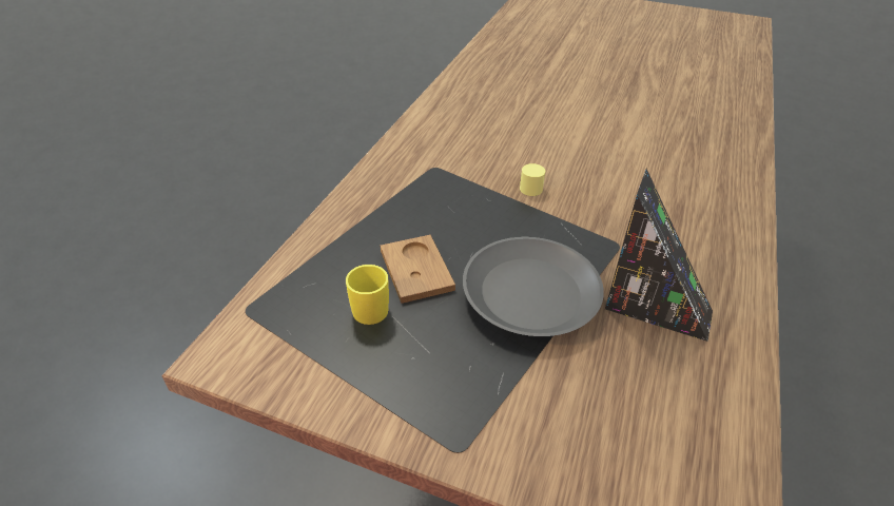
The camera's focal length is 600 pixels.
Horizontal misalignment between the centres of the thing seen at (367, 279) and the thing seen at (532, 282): 18.1cm
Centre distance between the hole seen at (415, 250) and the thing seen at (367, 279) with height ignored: 10.0cm
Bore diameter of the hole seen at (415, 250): 3.2cm
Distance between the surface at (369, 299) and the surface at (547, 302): 19.8cm
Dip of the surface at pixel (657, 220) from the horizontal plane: 56 deg
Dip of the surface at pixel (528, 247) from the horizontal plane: 40 deg
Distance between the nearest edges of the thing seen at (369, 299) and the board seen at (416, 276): 1.5cm
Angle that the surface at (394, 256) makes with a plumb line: 90 deg
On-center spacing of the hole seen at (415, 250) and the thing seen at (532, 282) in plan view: 14.7cm
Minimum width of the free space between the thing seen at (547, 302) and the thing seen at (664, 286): 0.5cm
